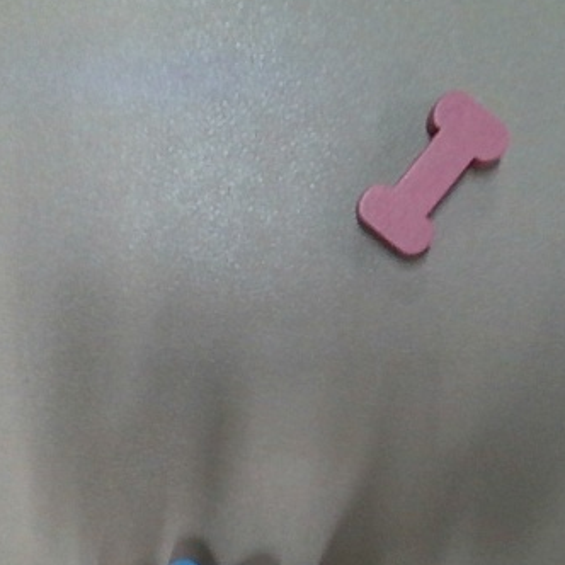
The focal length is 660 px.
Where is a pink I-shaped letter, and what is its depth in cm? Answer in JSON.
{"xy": [468, 133], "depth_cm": 13.3}
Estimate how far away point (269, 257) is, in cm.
14.3
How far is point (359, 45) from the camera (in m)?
0.14
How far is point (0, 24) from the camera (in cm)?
13.9
